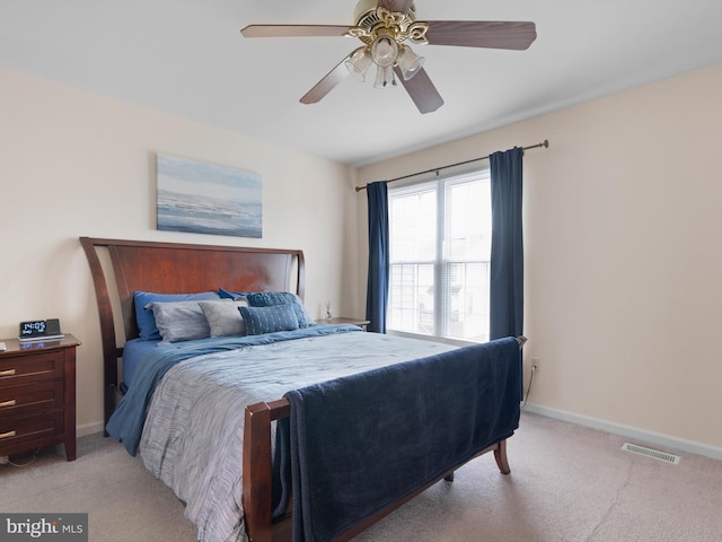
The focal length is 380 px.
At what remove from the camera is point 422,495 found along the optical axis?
2.11m

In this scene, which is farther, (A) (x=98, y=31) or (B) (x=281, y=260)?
(B) (x=281, y=260)

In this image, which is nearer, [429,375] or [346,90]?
[429,375]

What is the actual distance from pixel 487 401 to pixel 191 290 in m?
2.63

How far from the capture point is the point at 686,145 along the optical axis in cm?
265

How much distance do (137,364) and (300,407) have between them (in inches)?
71.3

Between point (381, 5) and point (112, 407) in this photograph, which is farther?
point (112, 407)

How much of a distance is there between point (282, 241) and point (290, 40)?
2.23 metres

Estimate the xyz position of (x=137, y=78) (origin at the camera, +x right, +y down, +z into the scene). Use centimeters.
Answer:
(-162, -139, 272)

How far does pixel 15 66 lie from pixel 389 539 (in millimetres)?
3720

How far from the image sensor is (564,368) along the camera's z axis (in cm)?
320

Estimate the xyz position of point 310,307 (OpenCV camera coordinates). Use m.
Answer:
(-0.59, 0.43, 4.46)

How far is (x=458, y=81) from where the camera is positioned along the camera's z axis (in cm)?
280

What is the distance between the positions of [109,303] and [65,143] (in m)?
1.24

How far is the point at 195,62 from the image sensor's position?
2518mm

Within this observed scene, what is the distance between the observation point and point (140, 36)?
7.36 feet

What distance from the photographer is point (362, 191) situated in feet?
16.1

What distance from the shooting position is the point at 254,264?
12.6 ft

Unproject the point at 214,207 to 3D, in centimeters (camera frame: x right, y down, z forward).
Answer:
(-139, -61, 360)

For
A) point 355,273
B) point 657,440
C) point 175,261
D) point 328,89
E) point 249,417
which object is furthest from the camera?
point 355,273

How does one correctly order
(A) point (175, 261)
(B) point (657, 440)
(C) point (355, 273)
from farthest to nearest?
(C) point (355, 273) → (A) point (175, 261) → (B) point (657, 440)

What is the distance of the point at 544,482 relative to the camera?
223cm

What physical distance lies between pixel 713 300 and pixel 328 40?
120 inches
